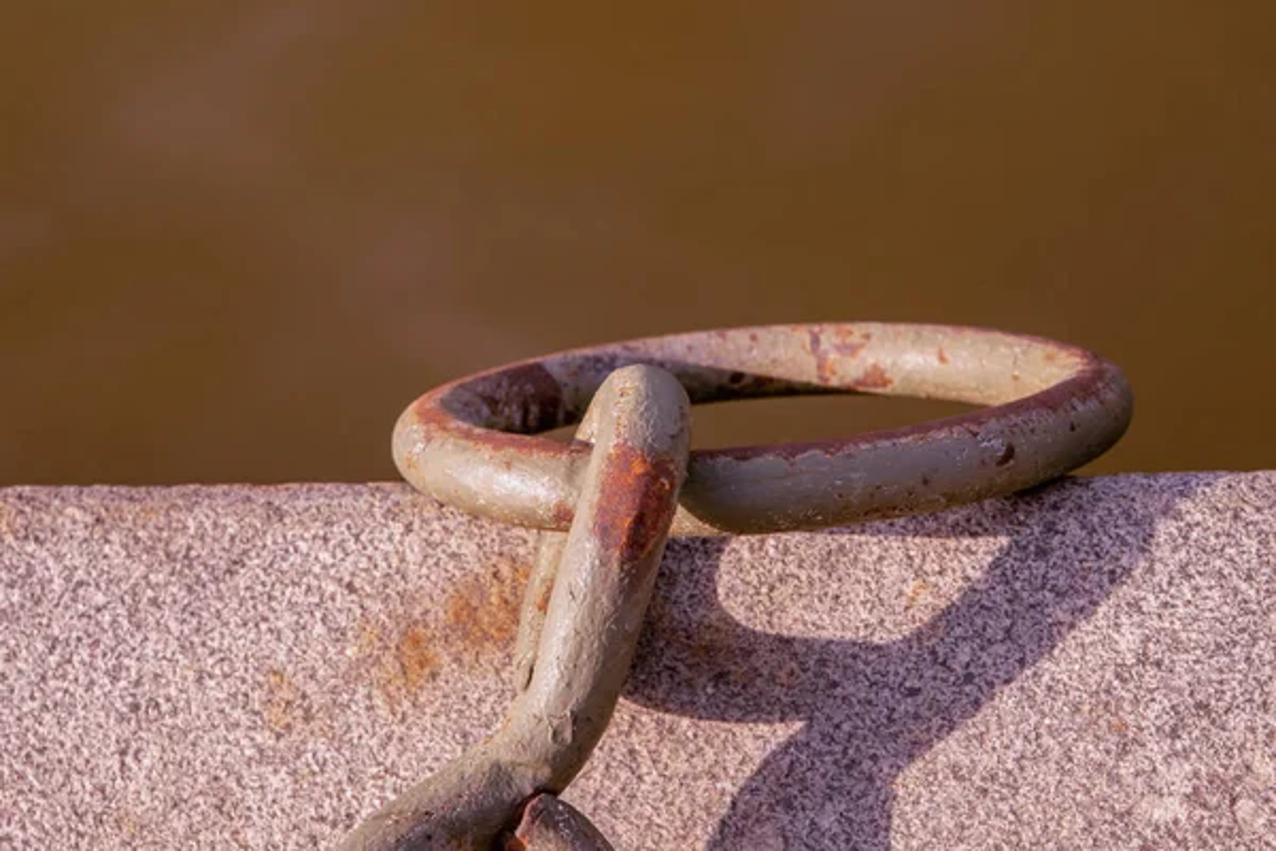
If I'm looking through this camera, how far away is point (1032, 730)? (in cm)
Answer: 56.6 centimeters
If I'm looking through this camera, how far away is the rusty metal ring near (777, 477)? (in cm)
Answer: 54.7 centimeters
If I'm looking through this camera, how far away is point (898, 479)? (in cm)
Answer: 55.3 centimeters
If I'm looking through this camera, how far away is point (41, 535)? (in cm)
Answer: 62.4 centimeters
If I'm looking through this camera, how far away is point (677, 420)? (in cm)
Answer: 53.9 centimeters
